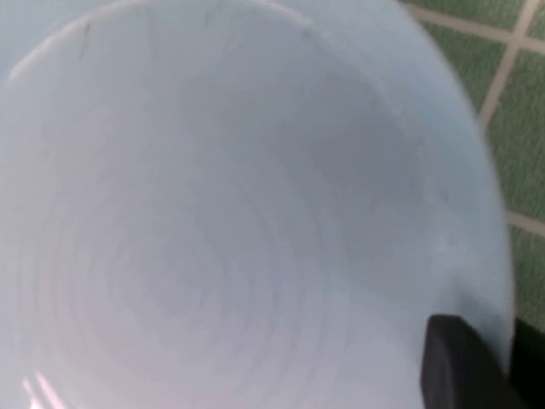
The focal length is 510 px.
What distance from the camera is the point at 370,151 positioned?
0.144 metres

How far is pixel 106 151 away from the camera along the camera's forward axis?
6.57 inches

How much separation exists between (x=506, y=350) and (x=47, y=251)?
0.454 feet

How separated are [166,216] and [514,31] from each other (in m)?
0.112

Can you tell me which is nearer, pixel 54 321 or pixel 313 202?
pixel 313 202

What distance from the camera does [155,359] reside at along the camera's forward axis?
0.160m

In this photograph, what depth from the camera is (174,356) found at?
15.8 cm

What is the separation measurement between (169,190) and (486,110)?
0.094 m

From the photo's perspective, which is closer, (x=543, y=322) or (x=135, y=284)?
(x=543, y=322)

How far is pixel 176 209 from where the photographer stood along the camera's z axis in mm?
159

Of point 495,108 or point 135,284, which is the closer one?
point 495,108

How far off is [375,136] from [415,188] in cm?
1.8

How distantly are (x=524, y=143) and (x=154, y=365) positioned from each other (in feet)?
0.407

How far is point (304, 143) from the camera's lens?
14.9cm

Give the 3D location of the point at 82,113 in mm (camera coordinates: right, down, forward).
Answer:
(-60, -32, 170)

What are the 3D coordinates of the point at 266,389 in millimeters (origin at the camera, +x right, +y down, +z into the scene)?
(0, 52, 150)

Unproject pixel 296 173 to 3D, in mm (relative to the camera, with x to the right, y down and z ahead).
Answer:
(9, -11, 149)

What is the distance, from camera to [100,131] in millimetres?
168

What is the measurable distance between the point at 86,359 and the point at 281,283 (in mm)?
70

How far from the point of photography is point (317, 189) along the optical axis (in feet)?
0.485

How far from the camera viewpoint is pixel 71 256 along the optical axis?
0.554 ft
